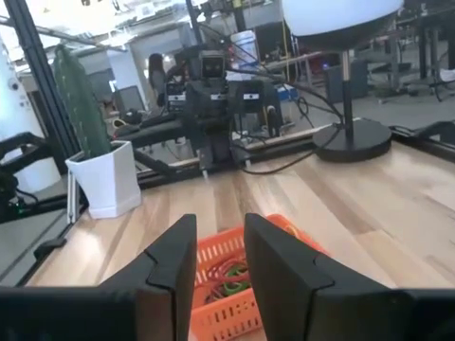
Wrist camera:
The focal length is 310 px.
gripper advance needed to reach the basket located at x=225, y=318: 0.113 m
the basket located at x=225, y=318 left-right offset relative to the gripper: 0.018 m to the right
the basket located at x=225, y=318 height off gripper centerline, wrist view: 0.161 m down
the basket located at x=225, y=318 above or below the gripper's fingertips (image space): below
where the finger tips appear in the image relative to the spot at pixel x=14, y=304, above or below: above
